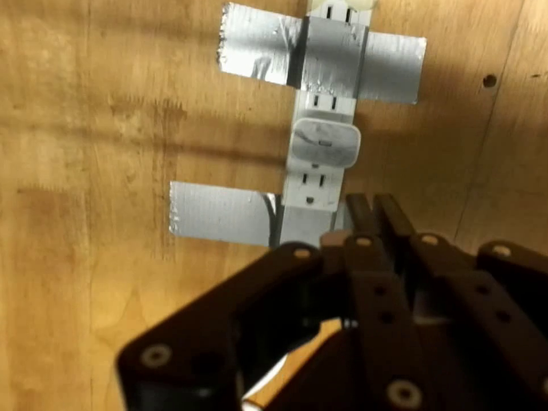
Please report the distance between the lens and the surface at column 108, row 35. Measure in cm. 31.6
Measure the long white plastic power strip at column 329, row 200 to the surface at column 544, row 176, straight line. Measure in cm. 17.8
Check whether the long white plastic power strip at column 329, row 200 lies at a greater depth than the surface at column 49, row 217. no
